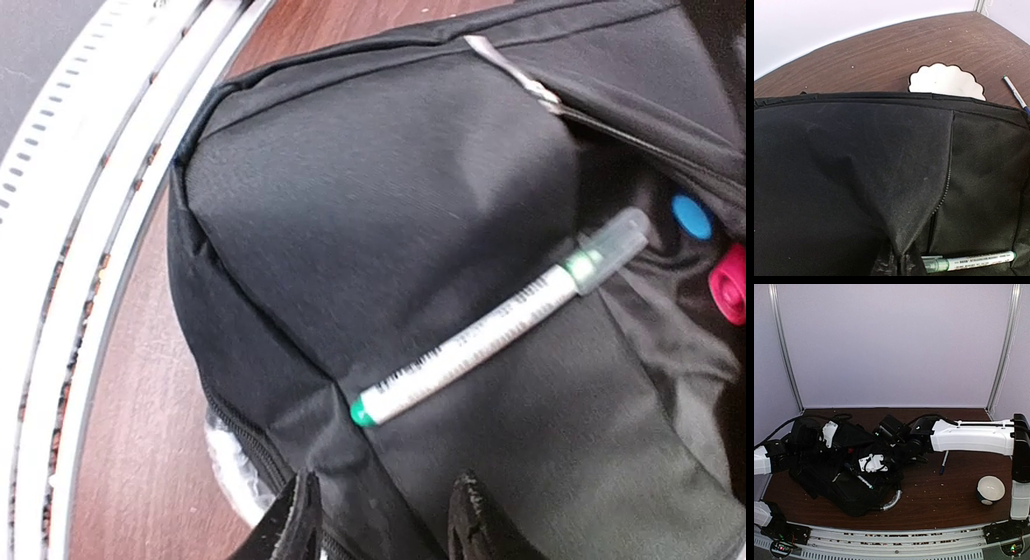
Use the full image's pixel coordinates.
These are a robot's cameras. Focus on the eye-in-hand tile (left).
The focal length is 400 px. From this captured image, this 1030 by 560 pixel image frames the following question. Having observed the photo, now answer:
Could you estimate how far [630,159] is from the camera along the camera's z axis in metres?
0.13

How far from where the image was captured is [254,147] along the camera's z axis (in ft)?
0.32

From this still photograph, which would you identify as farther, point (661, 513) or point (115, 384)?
point (115, 384)

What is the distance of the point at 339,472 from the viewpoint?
13.2cm

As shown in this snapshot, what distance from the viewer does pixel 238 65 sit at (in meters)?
0.22

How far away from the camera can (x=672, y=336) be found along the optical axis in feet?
0.44

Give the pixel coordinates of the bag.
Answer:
(385,210)

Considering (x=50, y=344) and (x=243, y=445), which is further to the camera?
(x=50, y=344)

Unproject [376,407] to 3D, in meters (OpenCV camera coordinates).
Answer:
(-0.001, 0.046, 0.134)

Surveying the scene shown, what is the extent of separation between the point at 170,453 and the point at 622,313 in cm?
23.0

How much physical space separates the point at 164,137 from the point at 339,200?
0.17m

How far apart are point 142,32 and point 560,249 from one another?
29.0 centimetres

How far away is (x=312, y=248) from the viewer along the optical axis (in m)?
0.11

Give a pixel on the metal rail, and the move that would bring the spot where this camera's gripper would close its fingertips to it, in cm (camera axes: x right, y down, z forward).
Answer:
(82, 233), offset (-17.4, -8.1, 9.2)

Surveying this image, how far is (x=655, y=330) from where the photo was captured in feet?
0.45

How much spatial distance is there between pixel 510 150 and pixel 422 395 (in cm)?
8.7

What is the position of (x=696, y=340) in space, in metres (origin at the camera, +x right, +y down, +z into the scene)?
(0.136, 0.027, 0.130)

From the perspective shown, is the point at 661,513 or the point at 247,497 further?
the point at 247,497

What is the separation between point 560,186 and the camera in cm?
11.3
